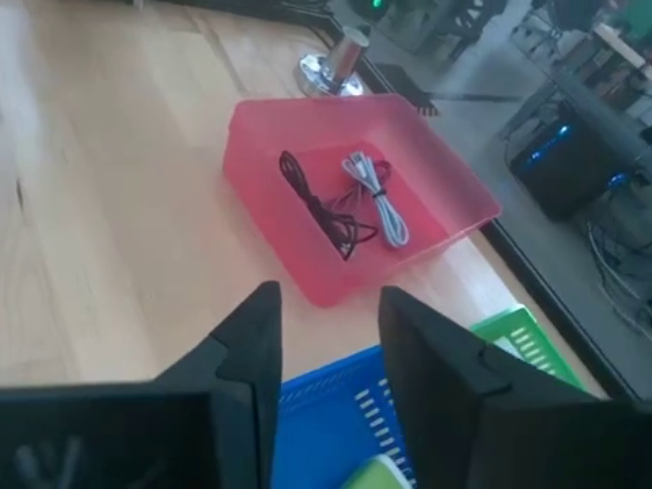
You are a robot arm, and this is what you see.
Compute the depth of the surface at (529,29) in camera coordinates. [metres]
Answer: 3.502 m.
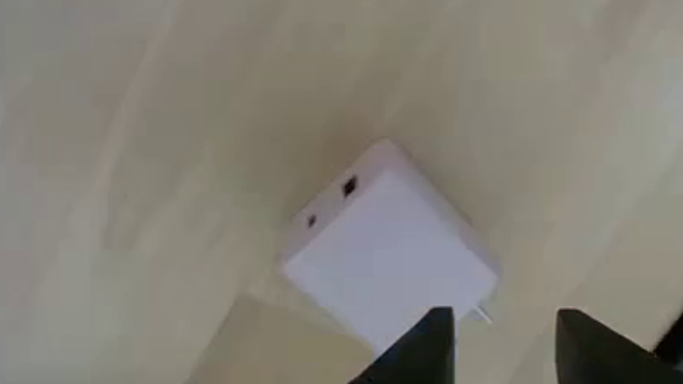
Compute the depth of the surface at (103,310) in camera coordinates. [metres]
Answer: 0.164 m.
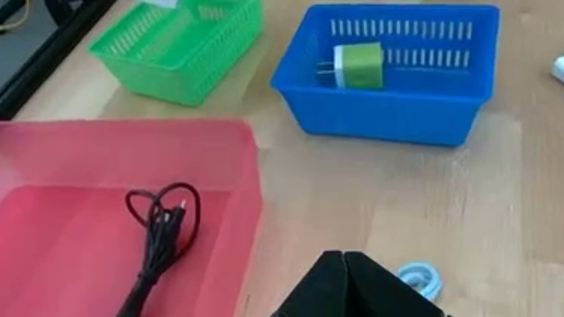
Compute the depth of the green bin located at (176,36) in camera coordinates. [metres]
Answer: 0.532 m.
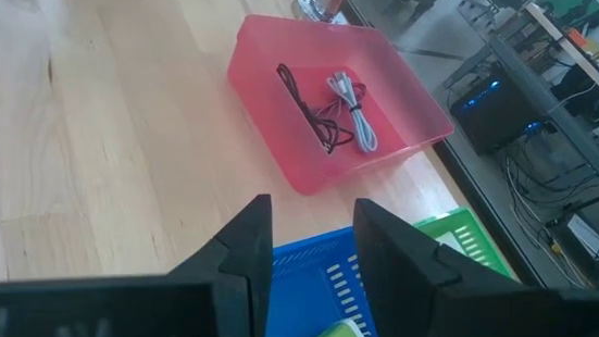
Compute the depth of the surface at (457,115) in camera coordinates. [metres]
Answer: 3.112 m.
